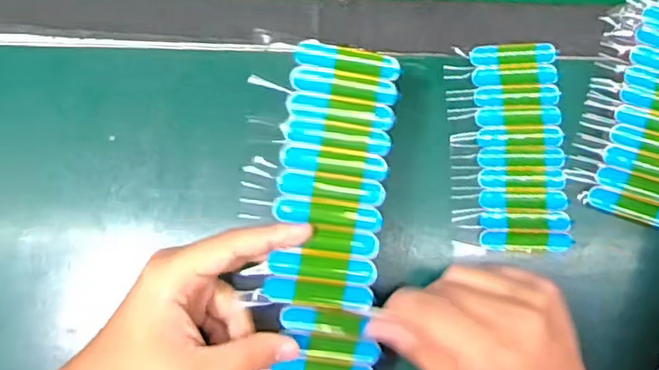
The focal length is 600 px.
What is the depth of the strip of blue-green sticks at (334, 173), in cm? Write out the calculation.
Edge pixels: (348, 47), (316, 303)
Physical size ≈ 15.3 cm
Apparent size = √((348 - 316)² + (303 - 47)²) = 258 px
Distance = focal length · physical size / apparent size = 600 · 15.3 / 258 = 35.6 cm
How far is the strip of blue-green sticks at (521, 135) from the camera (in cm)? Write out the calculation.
Edge pixels: (514, 44), (526, 251)
Physical size ≈ 15.0 cm
Apparent size = √((526 - 514)² + (251 - 44)²) = 207 px
Distance = focal length · physical size / apparent size = 600 · 15.0 / 207 = 43.5 cm
